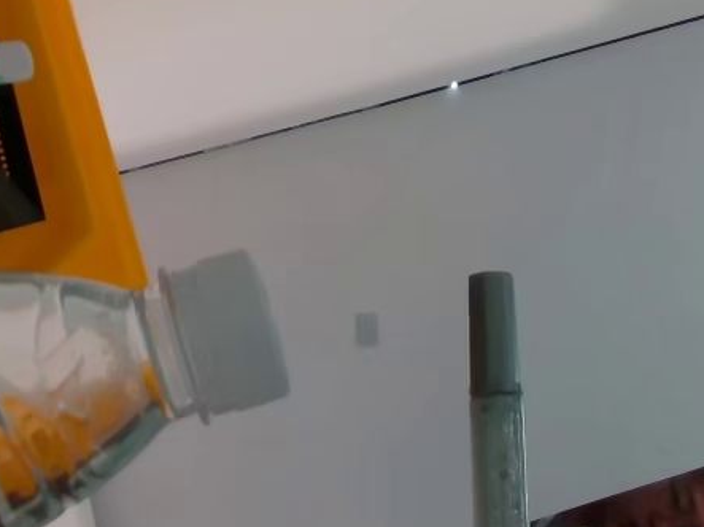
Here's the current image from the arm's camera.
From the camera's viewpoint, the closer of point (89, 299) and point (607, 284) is point (89, 299).
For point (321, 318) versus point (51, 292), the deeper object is point (321, 318).
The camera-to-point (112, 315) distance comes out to 186 millimeters.
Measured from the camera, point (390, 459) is 848 millimeters away.
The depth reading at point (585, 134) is 927 millimeters.
